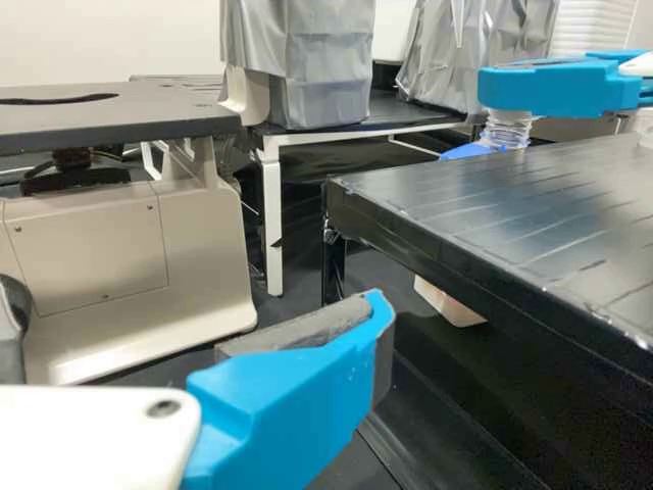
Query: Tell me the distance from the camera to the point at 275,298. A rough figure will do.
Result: 428 mm
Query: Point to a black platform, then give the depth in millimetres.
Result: 531,235, 197 mm
